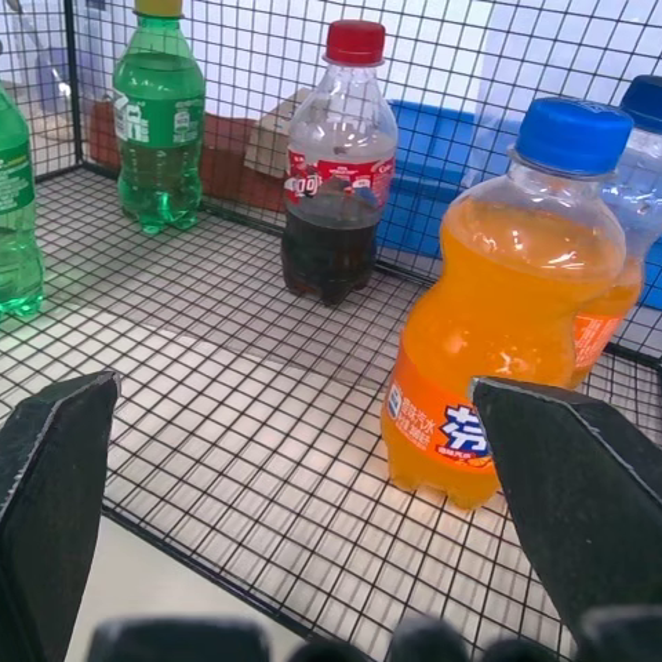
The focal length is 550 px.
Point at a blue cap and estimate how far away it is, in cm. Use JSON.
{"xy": [574, 135], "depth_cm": 16.7}
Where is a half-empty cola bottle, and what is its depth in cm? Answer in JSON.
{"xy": [342, 166], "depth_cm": 31.3}
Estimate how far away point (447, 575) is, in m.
0.218
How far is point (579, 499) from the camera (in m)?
0.072
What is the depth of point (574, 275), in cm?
17.7
